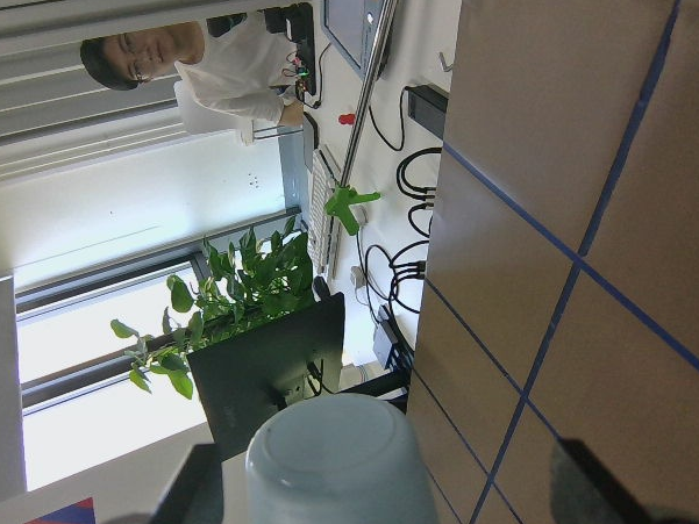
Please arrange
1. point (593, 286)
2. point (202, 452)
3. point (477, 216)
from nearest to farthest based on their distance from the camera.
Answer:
point (202, 452), point (593, 286), point (477, 216)

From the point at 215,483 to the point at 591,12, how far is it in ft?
1.467

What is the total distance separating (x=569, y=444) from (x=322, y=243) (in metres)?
1.337

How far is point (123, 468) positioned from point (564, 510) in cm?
270.1

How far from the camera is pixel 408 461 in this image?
0.546 ft

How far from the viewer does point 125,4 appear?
39.7 cm

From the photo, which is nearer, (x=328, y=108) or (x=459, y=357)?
(x=459, y=357)

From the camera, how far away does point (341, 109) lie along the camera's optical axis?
3.670 ft

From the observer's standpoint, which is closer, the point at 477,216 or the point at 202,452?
the point at 202,452

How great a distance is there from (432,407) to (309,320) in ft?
0.915

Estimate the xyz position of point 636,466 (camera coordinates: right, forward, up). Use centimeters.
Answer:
(28.9, 54.6, -20.6)

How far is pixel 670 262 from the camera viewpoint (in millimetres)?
435

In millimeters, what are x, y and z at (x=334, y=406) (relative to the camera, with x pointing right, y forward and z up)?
(-5, 188, -50)

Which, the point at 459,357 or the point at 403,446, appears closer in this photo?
the point at 403,446

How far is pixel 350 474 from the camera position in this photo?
0.528ft

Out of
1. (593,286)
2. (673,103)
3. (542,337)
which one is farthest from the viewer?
(542,337)

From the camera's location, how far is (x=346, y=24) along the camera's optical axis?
927mm

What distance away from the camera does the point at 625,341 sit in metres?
0.506

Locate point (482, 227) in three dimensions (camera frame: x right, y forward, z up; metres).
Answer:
(0.161, 0.660, 0.043)

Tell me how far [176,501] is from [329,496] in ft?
0.183

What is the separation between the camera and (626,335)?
0.503m

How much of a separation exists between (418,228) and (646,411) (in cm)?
42.7

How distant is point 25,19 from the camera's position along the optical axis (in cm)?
37.4
